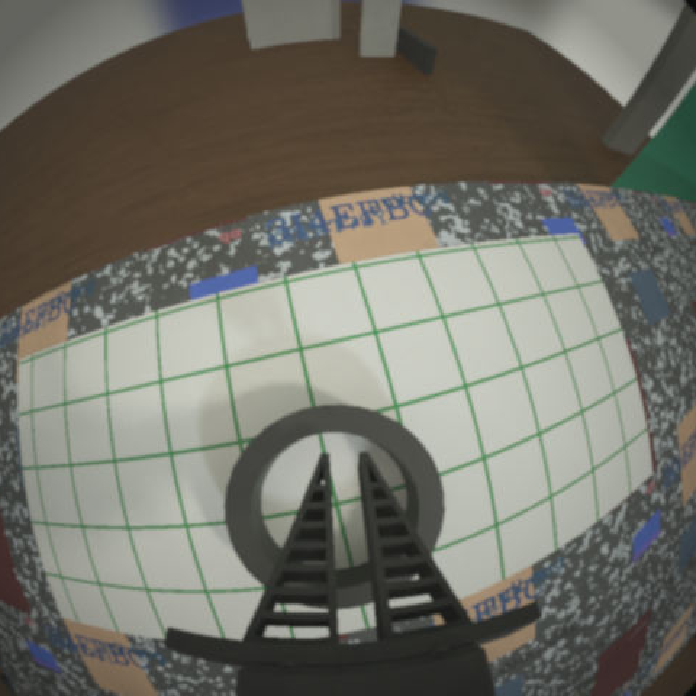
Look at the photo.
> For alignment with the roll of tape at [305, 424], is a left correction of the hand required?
Yep.
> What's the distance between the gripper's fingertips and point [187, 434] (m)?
0.093 metres.
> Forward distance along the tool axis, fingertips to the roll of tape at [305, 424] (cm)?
2.3 centimetres.
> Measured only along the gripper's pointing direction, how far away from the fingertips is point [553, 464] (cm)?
1.3 centimetres.
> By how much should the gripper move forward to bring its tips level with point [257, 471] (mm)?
9 millimetres.
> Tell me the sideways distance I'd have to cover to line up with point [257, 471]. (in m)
Left by 0.037 metres.
